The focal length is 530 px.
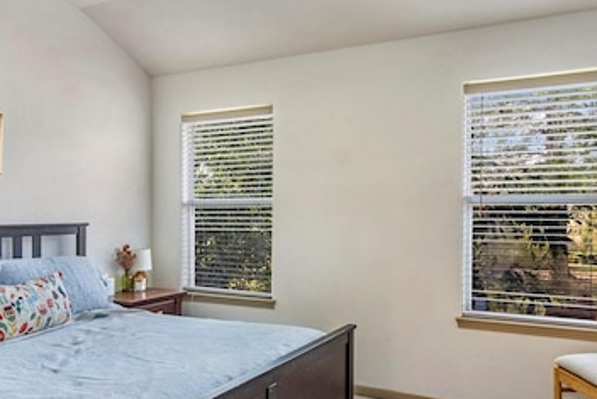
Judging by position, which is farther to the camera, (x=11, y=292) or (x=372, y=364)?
(x=372, y=364)

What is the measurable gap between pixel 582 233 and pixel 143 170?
11.5ft

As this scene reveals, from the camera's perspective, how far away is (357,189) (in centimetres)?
380

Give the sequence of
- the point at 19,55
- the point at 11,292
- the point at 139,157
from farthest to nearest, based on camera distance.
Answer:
the point at 139,157, the point at 19,55, the point at 11,292

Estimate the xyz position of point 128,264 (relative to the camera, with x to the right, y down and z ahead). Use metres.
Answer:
(-1.37, 0.52, 4.38)

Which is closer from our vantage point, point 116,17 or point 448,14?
point 448,14

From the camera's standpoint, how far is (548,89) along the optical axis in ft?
10.4

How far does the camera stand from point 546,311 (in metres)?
3.20

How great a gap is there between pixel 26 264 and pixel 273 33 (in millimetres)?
2254

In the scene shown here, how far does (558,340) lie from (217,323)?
204 cm

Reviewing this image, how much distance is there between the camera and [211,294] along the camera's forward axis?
4.50 metres

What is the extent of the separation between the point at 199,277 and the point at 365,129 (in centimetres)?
199

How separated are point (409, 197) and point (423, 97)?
27.3 inches

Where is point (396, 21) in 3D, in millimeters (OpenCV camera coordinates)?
(659, -1195, 3471)

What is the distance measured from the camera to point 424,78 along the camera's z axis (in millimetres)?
3545

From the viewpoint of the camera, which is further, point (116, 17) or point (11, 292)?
point (116, 17)

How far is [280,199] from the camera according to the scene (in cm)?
415

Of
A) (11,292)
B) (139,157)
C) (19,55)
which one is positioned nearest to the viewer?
(11,292)

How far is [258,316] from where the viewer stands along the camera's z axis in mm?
4244

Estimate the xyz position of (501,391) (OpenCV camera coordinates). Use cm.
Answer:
(128, 121, 325)

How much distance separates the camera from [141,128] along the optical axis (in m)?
4.68

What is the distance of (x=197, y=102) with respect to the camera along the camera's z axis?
179 inches

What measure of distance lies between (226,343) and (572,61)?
102 inches
